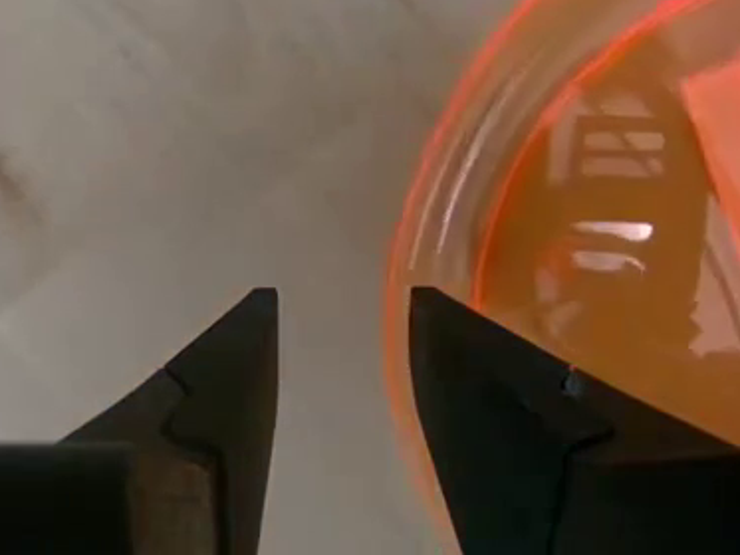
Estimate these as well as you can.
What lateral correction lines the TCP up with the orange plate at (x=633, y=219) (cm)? right 5.0
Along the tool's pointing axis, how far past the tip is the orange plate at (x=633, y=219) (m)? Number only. 0.005
